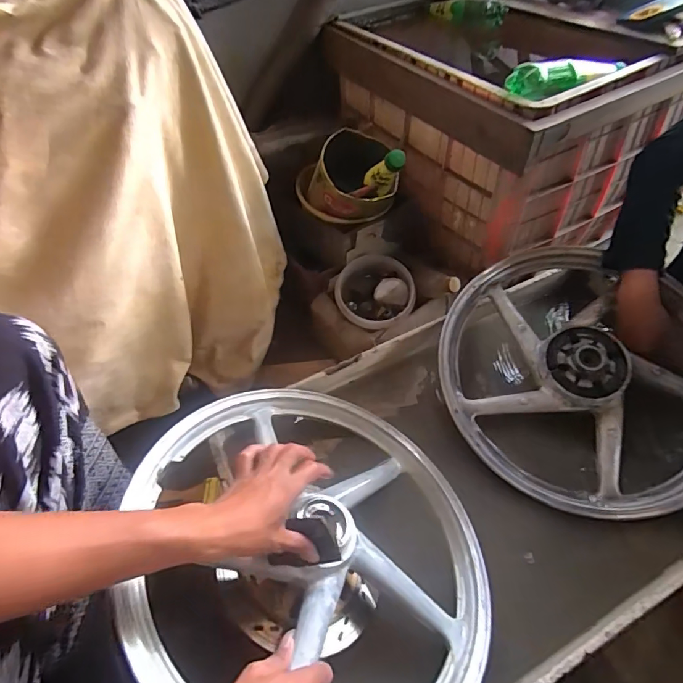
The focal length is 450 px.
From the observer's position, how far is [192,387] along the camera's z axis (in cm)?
76.2

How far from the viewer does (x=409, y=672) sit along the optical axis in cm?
50.4

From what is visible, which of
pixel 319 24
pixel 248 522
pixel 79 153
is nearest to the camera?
pixel 248 522

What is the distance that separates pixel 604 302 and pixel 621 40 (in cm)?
48.2

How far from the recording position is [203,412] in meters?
0.622

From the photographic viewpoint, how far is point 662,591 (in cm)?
51.1

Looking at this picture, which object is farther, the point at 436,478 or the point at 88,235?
the point at 436,478

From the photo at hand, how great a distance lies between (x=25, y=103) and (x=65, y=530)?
43.9 centimetres

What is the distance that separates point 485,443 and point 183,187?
0.598 m

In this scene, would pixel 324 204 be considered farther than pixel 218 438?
Yes

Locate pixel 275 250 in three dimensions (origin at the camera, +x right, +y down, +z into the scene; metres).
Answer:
(-0.124, -0.173, 0.832)

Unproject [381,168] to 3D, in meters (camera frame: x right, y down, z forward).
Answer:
(0.068, -0.292, 0.732)

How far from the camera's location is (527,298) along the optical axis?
891 millimetres

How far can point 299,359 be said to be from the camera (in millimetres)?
919

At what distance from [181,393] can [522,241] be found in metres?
0.707

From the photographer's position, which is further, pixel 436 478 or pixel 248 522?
pixel 436 478

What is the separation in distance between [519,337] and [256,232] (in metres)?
0.491

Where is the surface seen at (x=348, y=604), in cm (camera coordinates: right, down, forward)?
(0.9, 32.6, 57.5)

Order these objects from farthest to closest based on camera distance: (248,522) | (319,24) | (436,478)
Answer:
1. (319,24)
2. (436,478)
3. (248,522)

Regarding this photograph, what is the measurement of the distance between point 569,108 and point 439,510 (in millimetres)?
639

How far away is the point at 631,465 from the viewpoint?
66.7 centimetres

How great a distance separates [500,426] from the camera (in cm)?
74.9

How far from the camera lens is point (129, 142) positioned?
52.0cm
